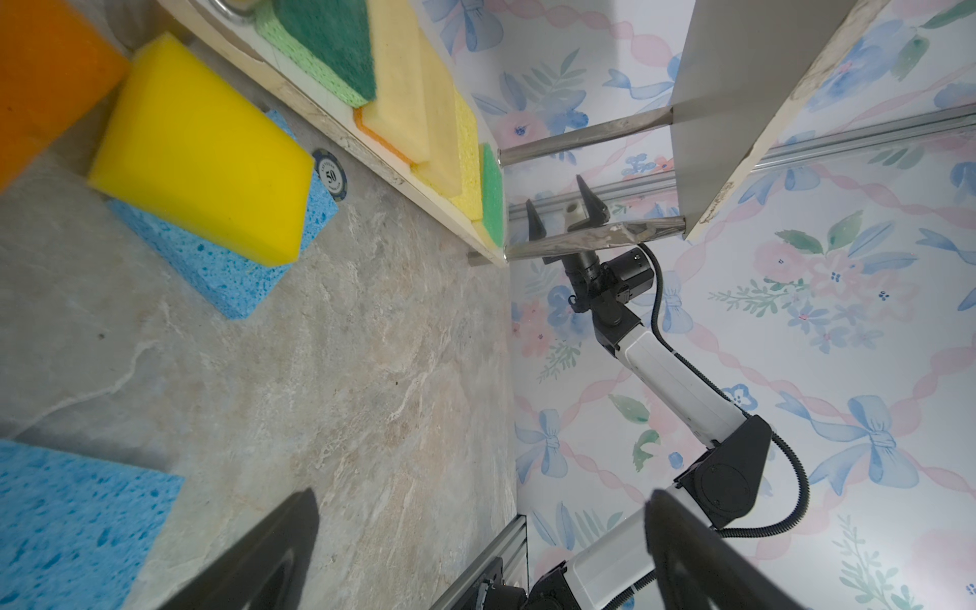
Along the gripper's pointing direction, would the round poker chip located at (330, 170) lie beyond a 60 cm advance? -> No
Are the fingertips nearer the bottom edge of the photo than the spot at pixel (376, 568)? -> No
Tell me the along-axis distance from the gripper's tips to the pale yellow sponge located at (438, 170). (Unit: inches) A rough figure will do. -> 11 in
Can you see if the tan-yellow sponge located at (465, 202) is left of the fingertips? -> Yes
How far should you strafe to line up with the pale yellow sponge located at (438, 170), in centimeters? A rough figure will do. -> Left by 3 cm
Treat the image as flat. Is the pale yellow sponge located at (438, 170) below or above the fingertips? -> Above
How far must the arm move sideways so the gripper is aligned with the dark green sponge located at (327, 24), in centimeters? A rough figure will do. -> Left by 9 cm
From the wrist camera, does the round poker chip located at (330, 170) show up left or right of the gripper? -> Left
